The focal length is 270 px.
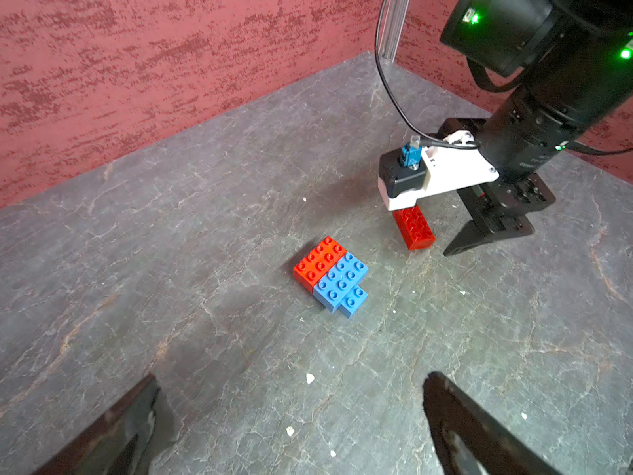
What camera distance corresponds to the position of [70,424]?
0.243 meters

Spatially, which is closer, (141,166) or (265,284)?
(265,284)

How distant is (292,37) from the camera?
21.31 inches

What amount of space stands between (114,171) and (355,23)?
0.597m

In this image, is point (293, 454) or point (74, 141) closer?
point (293, 454)

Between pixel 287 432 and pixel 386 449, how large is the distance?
9.4cm

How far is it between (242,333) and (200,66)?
43.5 centimetres

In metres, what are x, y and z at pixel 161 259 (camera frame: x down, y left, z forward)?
(0.028, 0.212, 0.347)

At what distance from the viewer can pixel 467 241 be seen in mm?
281

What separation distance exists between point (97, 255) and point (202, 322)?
0.183 meters

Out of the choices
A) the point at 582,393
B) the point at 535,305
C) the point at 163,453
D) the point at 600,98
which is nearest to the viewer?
the point at 600,98

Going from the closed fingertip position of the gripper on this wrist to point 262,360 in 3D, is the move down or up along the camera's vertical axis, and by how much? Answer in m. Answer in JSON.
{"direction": "down", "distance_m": 0.077}

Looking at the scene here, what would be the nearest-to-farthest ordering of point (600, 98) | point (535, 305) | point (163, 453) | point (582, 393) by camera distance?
point (600, 98) → point (163, 453) → point (582, 393) → point (535, 305)

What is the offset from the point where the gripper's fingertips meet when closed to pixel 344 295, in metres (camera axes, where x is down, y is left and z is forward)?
(0.011, -0.038, 0.205)

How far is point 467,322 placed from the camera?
336mm

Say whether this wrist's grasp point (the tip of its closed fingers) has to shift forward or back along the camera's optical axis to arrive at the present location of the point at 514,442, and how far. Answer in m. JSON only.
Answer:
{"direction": "back", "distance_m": 0.026}

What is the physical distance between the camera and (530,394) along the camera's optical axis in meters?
0.299

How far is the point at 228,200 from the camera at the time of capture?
41.2 centimetres

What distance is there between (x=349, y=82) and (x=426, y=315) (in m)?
0.515

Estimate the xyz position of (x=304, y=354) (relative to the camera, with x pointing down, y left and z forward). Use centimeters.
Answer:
(12.2, 1.4, 29.9)

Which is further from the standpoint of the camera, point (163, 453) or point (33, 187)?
point (33, 187)

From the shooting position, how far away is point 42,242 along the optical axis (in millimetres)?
345

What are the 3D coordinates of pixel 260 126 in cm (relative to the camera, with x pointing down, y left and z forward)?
(-20.5, 11.2, 51.8)

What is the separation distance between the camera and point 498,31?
19.6 cm

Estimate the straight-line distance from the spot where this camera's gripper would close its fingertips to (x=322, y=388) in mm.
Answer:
213

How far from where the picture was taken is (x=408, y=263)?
14.78 inches

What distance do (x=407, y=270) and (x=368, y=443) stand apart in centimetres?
19.3
